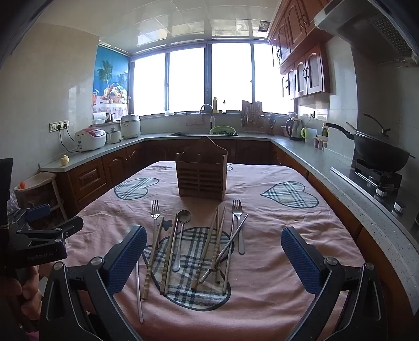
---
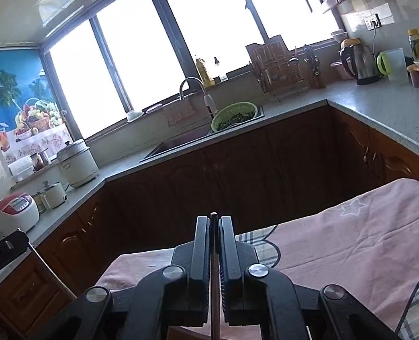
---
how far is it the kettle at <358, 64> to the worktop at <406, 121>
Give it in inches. 26.4in.
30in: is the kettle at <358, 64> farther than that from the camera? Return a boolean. True
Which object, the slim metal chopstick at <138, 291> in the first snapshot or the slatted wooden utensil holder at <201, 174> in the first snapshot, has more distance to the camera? The slatted wooden utensil holder.
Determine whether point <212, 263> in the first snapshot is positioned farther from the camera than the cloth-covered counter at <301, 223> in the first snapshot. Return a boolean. False
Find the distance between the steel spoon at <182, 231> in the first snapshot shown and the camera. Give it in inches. 12.5in.
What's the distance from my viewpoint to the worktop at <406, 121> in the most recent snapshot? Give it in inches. 18.4in.
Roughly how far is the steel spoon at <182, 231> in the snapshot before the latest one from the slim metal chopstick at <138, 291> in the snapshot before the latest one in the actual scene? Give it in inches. 6.3in.
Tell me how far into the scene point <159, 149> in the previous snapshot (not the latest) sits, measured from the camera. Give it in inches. 63.0in.
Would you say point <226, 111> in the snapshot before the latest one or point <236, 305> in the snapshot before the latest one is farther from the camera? Point <226, 111> in the snapshot before the latest one.
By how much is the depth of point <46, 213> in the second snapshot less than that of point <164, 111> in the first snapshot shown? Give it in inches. 33.2in.
